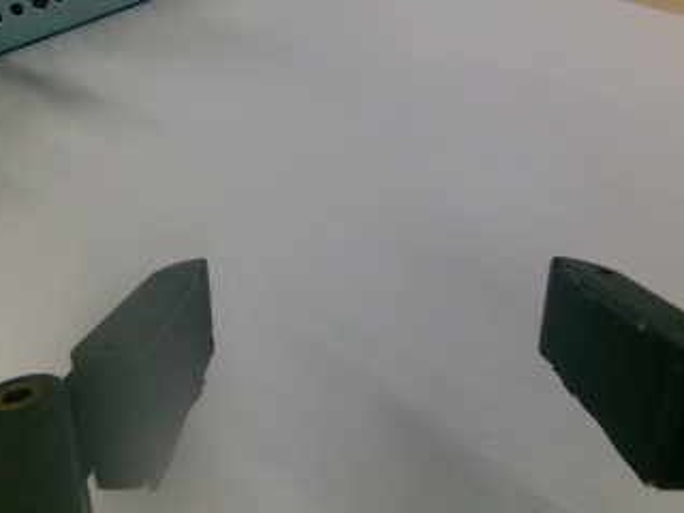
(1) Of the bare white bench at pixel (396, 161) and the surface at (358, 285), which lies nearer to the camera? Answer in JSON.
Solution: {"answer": "surface at (358, 285)"}
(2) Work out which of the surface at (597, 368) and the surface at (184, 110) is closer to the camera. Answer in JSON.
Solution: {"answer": "surface at (597, 368)"}
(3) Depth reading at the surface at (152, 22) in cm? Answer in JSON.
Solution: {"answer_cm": 34.9}
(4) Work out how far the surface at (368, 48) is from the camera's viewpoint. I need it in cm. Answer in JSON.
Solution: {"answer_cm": 30.7}
